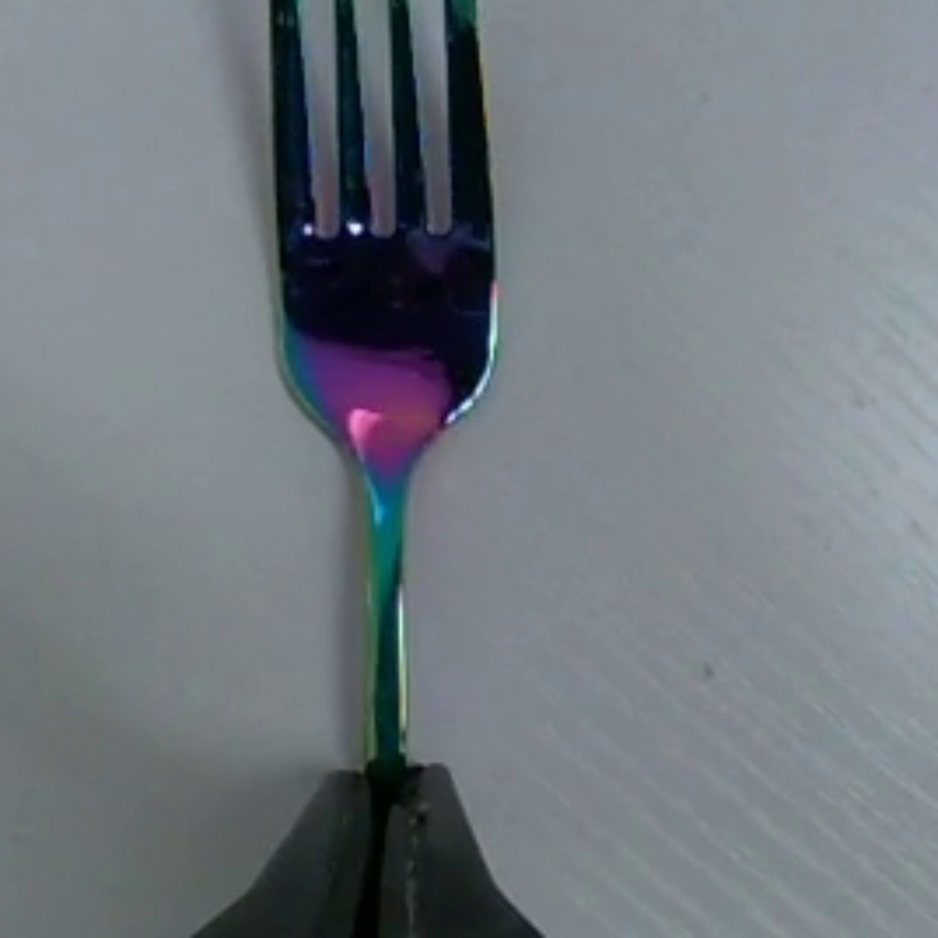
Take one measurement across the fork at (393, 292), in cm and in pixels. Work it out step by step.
Physical span ≈ 2.2 cm
Edges: (282, 298), (496, 288)
Apparent span = √((496 − 282)² + (298 − 288)²) = 214 px
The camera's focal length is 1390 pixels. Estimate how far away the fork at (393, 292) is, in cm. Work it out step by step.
Depth = focal length × physical span / apparent span = 1390 × 2.2 / 214 = 14.3 cm
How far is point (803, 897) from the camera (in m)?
0.148
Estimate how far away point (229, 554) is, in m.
0.150
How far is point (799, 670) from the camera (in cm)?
14.7
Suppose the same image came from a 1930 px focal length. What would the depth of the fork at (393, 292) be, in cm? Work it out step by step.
Depth = focal length × physical span / apparent span = 1930 × 2.2 / 214 = 19.8 cm
